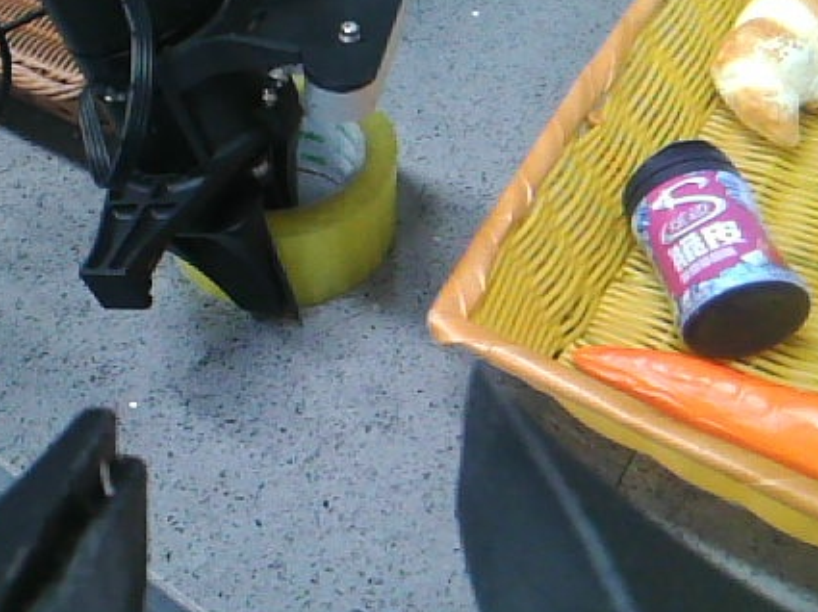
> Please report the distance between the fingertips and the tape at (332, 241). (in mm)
279 millimeters.
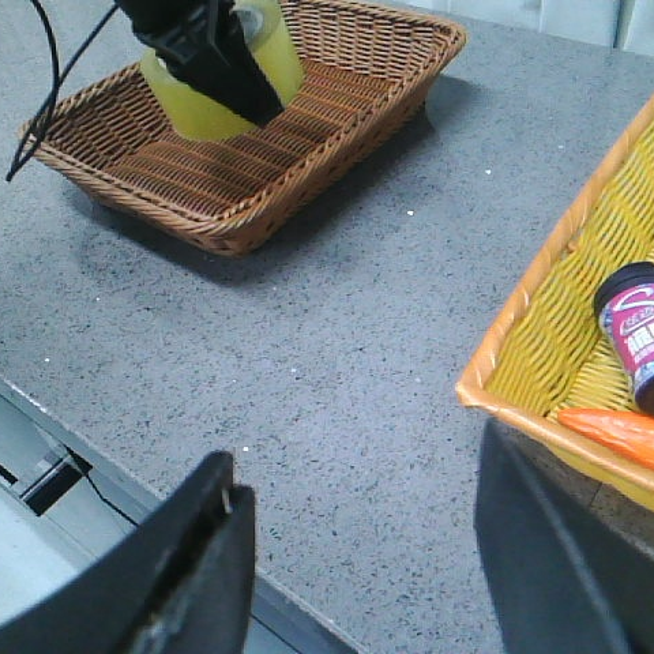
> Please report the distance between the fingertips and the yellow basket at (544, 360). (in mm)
283 millimeters.
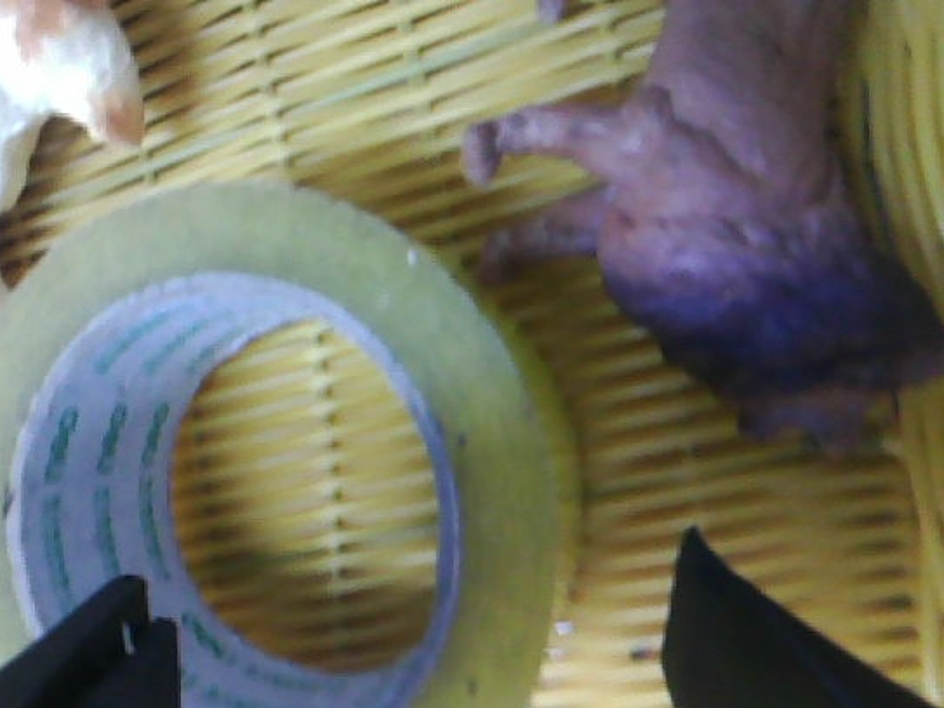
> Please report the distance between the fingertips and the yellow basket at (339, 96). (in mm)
117 millimeters.
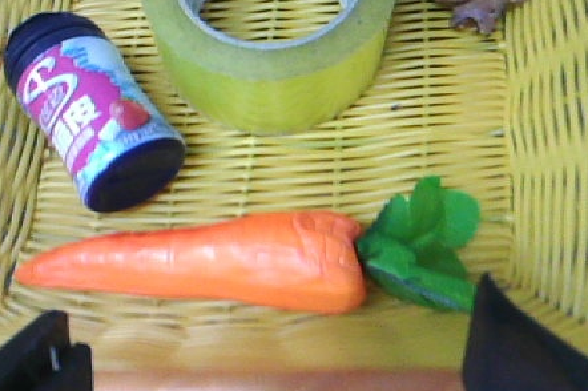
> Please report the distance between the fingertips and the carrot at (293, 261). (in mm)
121 millimeters.
